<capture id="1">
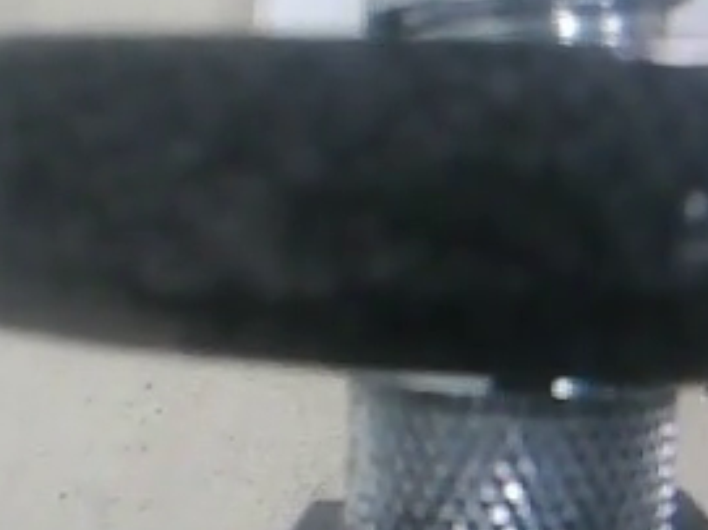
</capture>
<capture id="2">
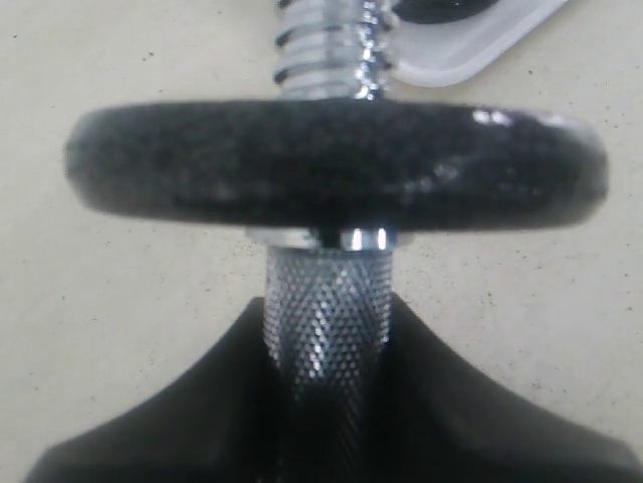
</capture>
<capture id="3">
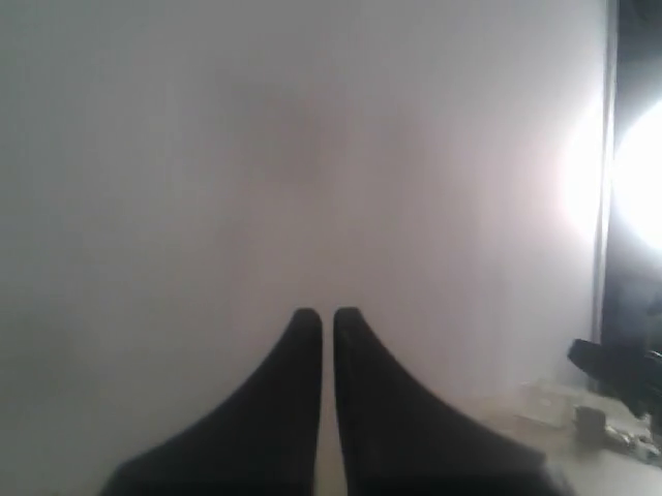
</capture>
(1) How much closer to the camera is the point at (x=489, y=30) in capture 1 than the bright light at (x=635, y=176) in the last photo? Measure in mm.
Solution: 1744 mm.
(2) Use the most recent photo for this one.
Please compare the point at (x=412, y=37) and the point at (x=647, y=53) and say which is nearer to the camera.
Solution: The point at (x=412, y=37).
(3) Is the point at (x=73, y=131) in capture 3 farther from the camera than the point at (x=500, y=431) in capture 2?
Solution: Yes.
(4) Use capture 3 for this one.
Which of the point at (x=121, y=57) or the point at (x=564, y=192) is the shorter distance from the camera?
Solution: The point at (x=121, y=57).
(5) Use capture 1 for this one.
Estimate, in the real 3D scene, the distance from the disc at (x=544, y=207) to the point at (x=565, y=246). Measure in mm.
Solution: 2 mm.
